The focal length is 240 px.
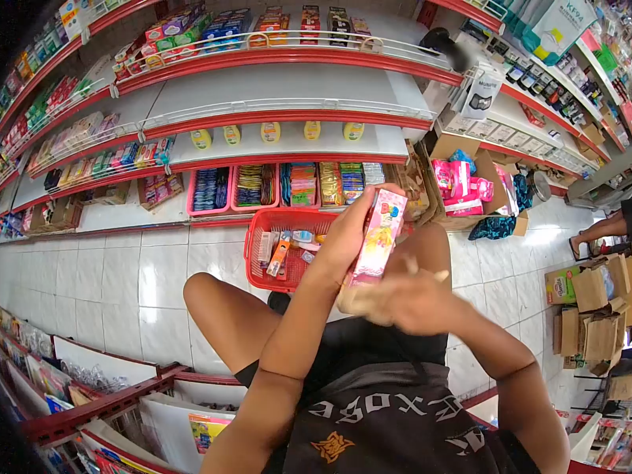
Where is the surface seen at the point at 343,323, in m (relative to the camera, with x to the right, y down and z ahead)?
(0.073, 0.236, 0.625)

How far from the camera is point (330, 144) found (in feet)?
2.611

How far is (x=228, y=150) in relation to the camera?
30.43 inches

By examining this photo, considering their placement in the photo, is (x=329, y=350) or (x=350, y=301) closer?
(x=350, y=301)

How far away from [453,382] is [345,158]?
1.183m

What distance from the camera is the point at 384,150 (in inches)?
31.85

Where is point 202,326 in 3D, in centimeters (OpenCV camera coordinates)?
(-25.0, 19.1, 45.8)

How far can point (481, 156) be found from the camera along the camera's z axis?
918 mm

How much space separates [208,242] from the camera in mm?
1026

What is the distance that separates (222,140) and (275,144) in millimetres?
199

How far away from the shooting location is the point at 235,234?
1.042 m

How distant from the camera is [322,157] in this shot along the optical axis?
2.730 feet

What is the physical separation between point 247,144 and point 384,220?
666mm

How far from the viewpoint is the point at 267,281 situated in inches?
39.17

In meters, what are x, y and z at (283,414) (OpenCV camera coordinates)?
(-0.050, 0.236, 0.259)

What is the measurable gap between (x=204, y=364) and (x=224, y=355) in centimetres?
68.3

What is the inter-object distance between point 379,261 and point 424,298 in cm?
7.2

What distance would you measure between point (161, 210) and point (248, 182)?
1.458 ft

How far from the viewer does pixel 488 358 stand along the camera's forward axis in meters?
0.286
